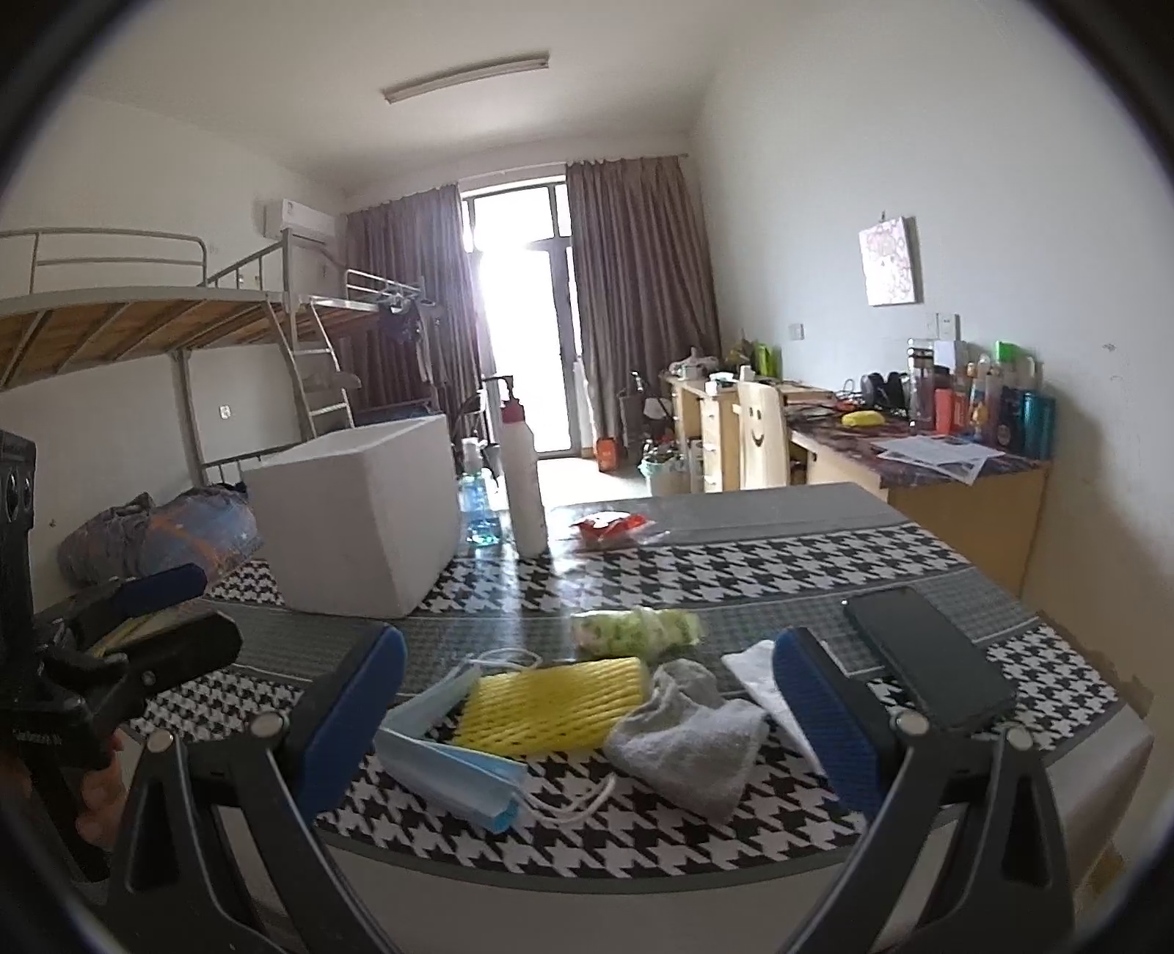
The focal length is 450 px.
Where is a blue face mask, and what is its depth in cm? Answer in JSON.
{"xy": [456, 764], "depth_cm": 19.1}
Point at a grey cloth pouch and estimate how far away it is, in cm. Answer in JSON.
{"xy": [682, 742], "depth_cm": 19.5}
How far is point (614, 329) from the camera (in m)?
3.646
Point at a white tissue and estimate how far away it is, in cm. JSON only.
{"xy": [755, 679], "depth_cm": 25.4}
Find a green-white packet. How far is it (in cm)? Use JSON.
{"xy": [634, 632], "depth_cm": 31.3}
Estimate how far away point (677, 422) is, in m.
2.997
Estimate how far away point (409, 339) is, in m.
2.908
